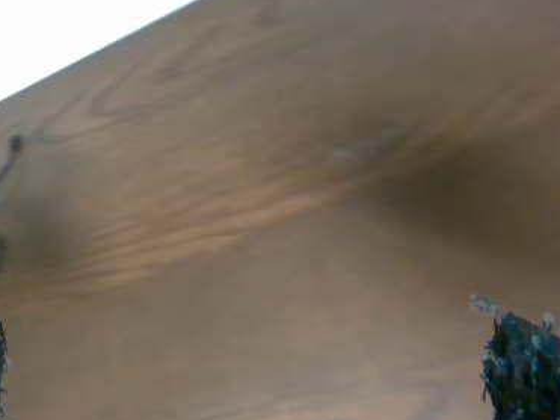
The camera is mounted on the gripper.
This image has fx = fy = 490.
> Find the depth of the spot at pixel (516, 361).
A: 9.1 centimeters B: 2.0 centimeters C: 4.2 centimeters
A
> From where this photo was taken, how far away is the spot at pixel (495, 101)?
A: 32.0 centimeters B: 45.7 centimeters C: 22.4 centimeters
B
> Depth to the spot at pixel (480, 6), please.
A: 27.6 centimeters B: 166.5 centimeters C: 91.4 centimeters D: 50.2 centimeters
D
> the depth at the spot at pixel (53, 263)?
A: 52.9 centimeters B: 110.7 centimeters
A
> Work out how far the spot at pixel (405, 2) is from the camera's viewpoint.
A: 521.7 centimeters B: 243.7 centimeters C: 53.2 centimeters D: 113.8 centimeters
C
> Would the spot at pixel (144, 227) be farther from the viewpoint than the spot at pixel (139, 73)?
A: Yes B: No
B
